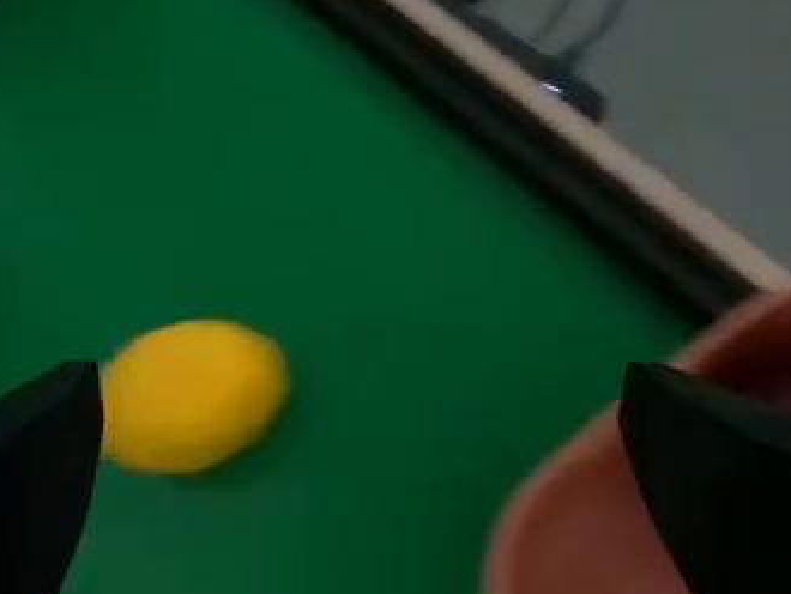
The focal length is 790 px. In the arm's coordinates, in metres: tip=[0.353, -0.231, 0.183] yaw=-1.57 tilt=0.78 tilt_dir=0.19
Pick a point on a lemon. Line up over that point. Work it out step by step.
Lemon: at (190, 394)
Spot straight below the gripper: (420, 517)
Gap right in the image ~ -0.071 m
Gap up in the image ~ 0.035 m
Image right, in the arm's axes = (cos(yaw), sin(yaw)) = (cos(-1.57), sin(-1.57)) = (0.001, -1.000)
Image up, in the arm's axes = (-sin(yaw), cos(yaw)) = (1.000, 0.001)
Move = gap right * image right + gap up * image up = -0.071 * (0.001, -1.000) + 0.035 * (1.000, 0.001) = (0.035, 0.071) m
New position = tip + move = (0.353, -0.231) + (0.035, 0.071) = (0.388, -0.160) m
Length of the move = sqrt(0.035**2 + 0.071**2) = 0.079 m
Lined up to begin with (within 0.02 m)? 0.079 >= 0.02, so no
